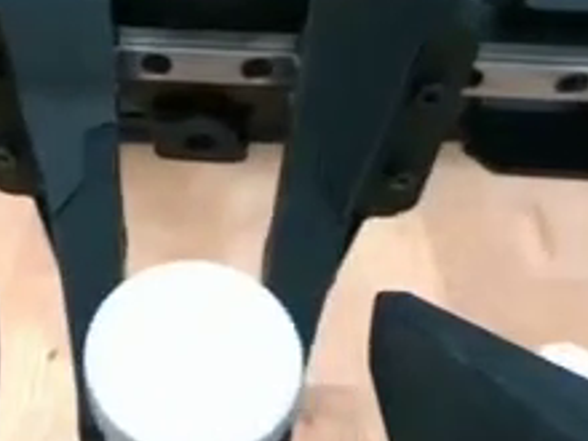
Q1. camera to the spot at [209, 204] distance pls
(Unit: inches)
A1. 21.0

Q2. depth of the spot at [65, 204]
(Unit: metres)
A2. 0.138

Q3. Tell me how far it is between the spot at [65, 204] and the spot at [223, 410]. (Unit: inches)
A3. 2.1

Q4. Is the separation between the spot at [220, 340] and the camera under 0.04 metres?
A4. No.

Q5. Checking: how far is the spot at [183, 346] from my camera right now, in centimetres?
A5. 10.5

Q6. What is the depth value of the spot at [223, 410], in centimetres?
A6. 10.1

